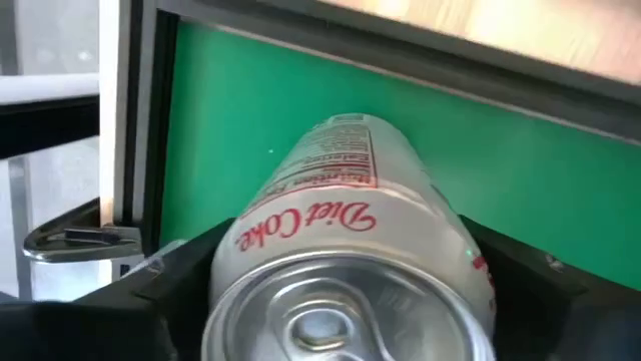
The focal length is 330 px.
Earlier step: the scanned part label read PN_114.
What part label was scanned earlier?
The scanned part label was PN_114.

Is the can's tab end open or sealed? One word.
Sealed

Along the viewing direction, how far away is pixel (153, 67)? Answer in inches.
6.2in

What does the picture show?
A silver Diet Coke can with red lettering is held between dark gripper fingers over a green surface with a dark frame.

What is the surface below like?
It is a flat green surface with a dark border.

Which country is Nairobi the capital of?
Kenya

